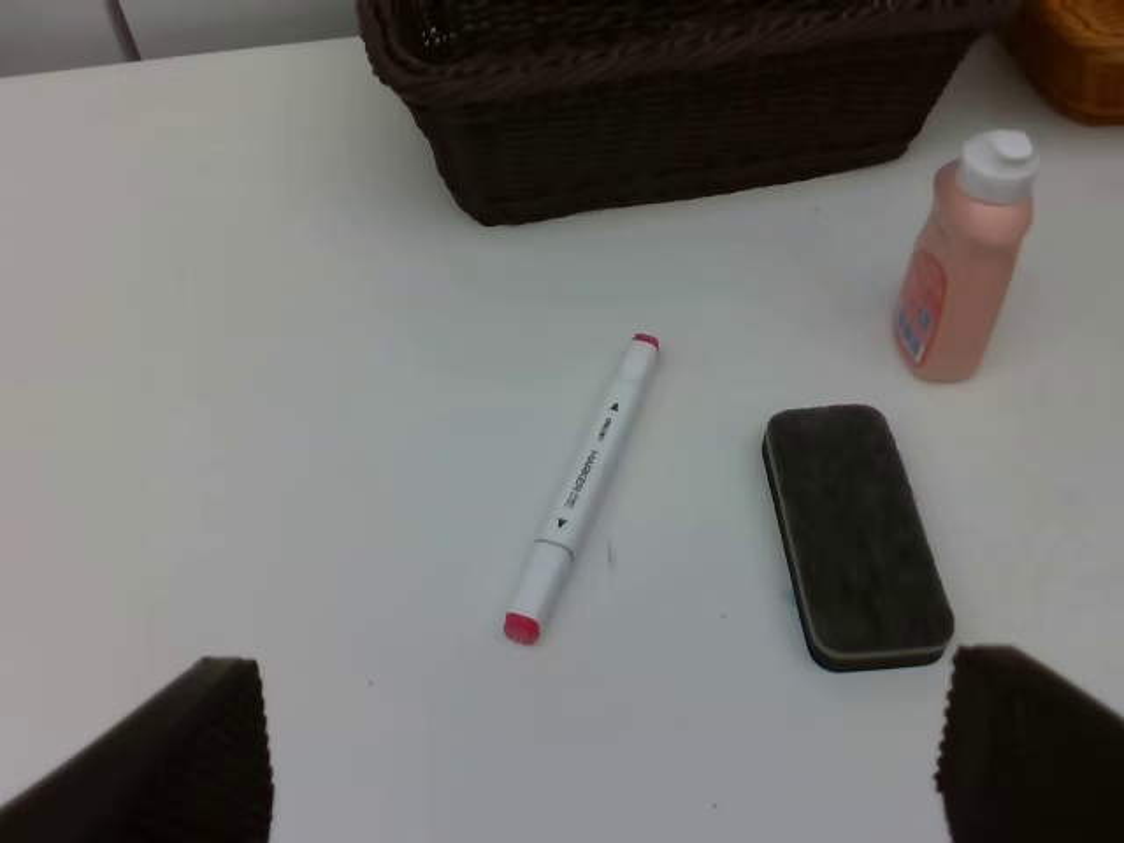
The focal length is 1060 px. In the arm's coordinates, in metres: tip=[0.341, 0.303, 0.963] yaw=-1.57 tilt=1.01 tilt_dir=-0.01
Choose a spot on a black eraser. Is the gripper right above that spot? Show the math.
Black eraser: pixel (856, 536)
Spot straight below the gripper: below the image
Gap right in the image ~ 0.115 m
Gap up in the image ~ 0.160 m
Image right, in the arm's axes = (cos(yaw), sin(yaw)) = (cos(-1.57), sin(-1.57)) = (0.001, -1.000)
Image up, in the arm's axes = (-sin(yaw), cos(yaw)) = (1.000, 0.001)
Move = gap right * image right + gap up * image up = 0.115 * (0.001, -1.000) + 0.160 * (1.000, 0.001) = (0.160, -0.115) m
New position = tip + move = (0.341, 0.303) + (0.160, -0.115) = (0.501, 0.188) m
Length of the move = sqrt(0.160**2 + (-0.115)**2) = 0.197 m
Lined up (within 0.02 m)? 0.197 >= 0.02, so no
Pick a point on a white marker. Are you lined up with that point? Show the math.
White marker: pixel (583, 490)
Spot straight below the gripper: below the image
Gap right in the image ~ 0.008 m
Gap up in the image ~ 0.189 m
Image right, in the arm's axes = (cos(yaw), sin(yaw)) = (cos(-1.57), sin(-1.57)) = (0.001, -1.000)
Image up, in the arm's axes = (-sin(yaw), cos(yaw)) = (1.000, 0.001)
Move = gap right * image right + gap up * image up = 0.008 * (0.001, -1.000) + 0.189 * (1.000, 0.001) = (0.189, -0.008) m
New position = tip + move = (0.341, 0.303) + (0.189, -0.008) = (0.530, 0.295) m
Length of the move = sqrt(0.189**2 + (-0.008)**2) = 0.189 m
Lined up (within 0.02 m)? 0.189 >= 0.02, so no
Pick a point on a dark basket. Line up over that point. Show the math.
Dark basket: pixel (685, 106)
Spot straight below the gripper: below the image
Gap right in the image ~ 0.058 m
Gap up in the image ~ 0.365 m
Image right, in the arm's axes = (cos(yaw), sin(yaw)) = (cos(-1.57), sin(-1.57)) = (0.001, -1.000)
Image up, in the arm's axes = (-sin(yaw), cos(yaw)) = (1.000, 0.001)
Move = gap right * image right + gap up * image up = 0.058 * (0.001, -1.000) + 0.365 * (1.000, 0.001) = (0.365, -0.058) m
New position = tip + move = (0.341, 0.303) + (0.365, -0.058) = (0.706, 0.245) m
Length of the move = sqrt(0.365**2 + (-0.058)**2) = 0.370 m
Lined up to begin with (within 0.02 m)? 0.370 >= 0.02, so no
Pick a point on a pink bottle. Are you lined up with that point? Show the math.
Pink bottle: pixel (961, 264)
Spot straight below the gripper: below the image
Gap right in the image ~ 0.159 m
Gap up in the image ~ 0.252 m
Image right, in the arm's axes = (cos(yaw), sin(yaw)) = (cos(-1.57), sin(-1.57)) = (0.001, -1.000)
Image up, in the arm's axes = (-sin(yaw), cos(yaw)) = (1.000, 0.001)
Move = gap right * image right + gap up * image up = 0.159 * (0.001, -1.000) + 0.252 * (1.000, 0.001) = (0.252, -0.159) m
New position = tip + move = (0.341, 0.303) + (0.252, -0.159) = (0.593, 0.144) m
Length of the move = sqrt(0.252**2 + (-0.159)**2) = 0.298 m
Lined up (within 0.02 m)? 0.298 >= 0.02, so no
